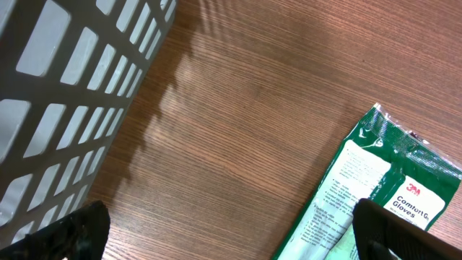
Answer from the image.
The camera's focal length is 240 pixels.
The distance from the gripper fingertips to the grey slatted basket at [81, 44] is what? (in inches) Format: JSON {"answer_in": 4.3}
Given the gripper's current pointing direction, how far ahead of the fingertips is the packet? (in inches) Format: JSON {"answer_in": 5.2}
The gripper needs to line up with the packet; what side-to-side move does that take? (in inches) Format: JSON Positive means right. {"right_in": 6.4}
